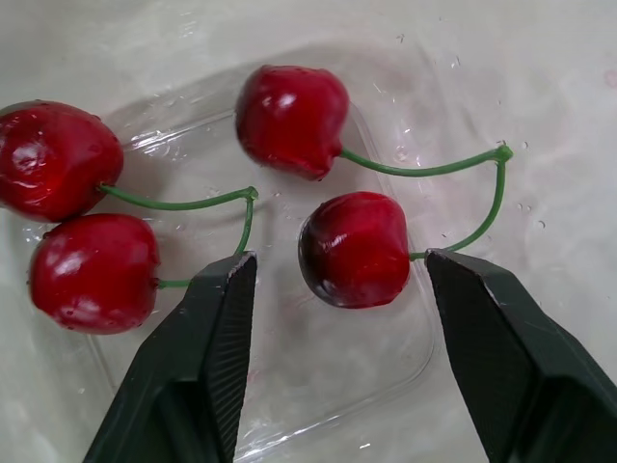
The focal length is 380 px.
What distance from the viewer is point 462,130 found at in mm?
124

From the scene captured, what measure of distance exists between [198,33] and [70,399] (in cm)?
12.1

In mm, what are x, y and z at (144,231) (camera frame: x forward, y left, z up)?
(107, 48, 0)

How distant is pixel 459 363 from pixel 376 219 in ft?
0.13

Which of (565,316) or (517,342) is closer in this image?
(517,342)

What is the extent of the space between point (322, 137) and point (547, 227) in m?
0.08

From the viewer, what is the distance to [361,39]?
12.1 centimetres

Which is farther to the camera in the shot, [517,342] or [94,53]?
[94,53]

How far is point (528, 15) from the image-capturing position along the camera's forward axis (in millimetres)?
127

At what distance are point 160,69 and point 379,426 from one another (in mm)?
134

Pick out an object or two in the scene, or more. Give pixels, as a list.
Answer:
- green stem (481, 160)

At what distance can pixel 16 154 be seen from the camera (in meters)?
0.09

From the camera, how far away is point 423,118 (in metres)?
0.12

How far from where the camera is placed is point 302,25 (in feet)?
0.40

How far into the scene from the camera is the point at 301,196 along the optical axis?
120 millimetres

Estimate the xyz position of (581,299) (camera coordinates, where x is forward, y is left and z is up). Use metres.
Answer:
(0.125, -0.091, -0.023)

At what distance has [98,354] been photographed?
0.12m

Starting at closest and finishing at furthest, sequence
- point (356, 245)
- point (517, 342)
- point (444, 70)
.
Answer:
point (517, 342) < point (356, 245) < point (444, 70)
